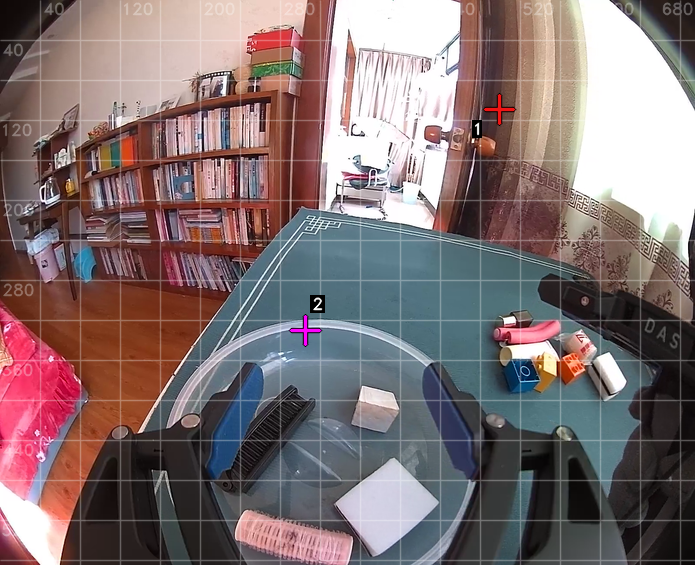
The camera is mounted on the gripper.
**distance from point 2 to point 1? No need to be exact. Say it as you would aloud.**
eighty-eight centimetres

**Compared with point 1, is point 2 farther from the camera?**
no

